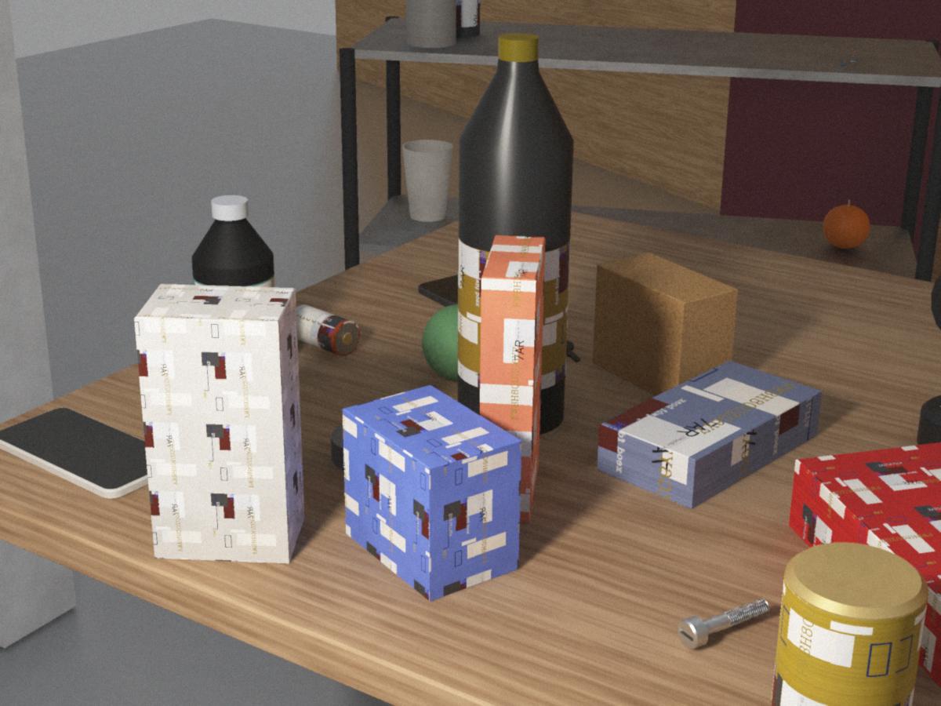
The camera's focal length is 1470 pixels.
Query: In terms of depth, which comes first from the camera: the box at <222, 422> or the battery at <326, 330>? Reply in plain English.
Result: The box sits closer.
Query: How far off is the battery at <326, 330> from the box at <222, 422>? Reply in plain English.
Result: Just about 0.37 meters.
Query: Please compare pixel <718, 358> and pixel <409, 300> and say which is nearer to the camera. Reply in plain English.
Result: Pixel <718, 358> is closest.
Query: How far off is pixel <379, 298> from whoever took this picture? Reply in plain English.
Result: Pixel <379, 298> sits about 1.46 meters away.
